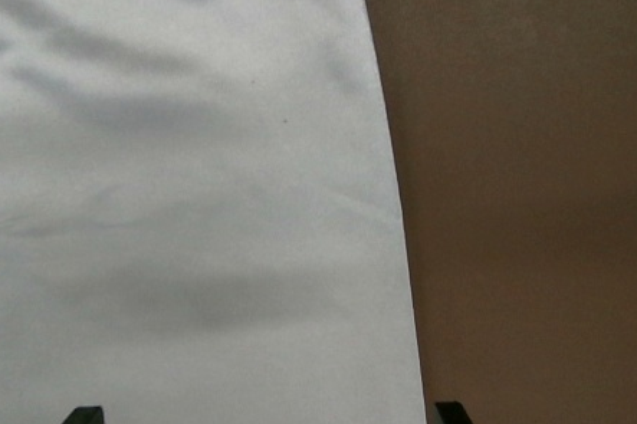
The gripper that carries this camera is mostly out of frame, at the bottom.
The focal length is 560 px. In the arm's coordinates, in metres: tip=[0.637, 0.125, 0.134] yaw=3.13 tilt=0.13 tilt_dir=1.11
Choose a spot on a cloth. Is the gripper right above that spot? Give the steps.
Cloth: pixel (121, 186)
Where the gripper would land: (299, 263)
Offset right in the image ≈ -0.092 m
Offset up in the image ≈ 0.043 m
Image right, in the arm's axes = (cos(yaw), sin(yaw)) = (cos(3.13), sin(3.13)) = (-1.000, 0.012)
Image up, in the arm's axes = (-sin(yaw), cos(yaw)) = (-0.012, -1.000)
Move = offset right × image right + offset up × image up = -0.092 × (-1.000, 0.012) + 0.043 × (-0.012, -1.000) = (0.091, -0.044) m
Goal = tip + move = (0.637, 0.125) + (0.091, -0.044) = (0.728, 0.081) m
Length of the move = √(0.091² + (-0.044)²) = 0.101 m
Lined up (within 0.02 m)? 0.101 ≥ 0.02, so no
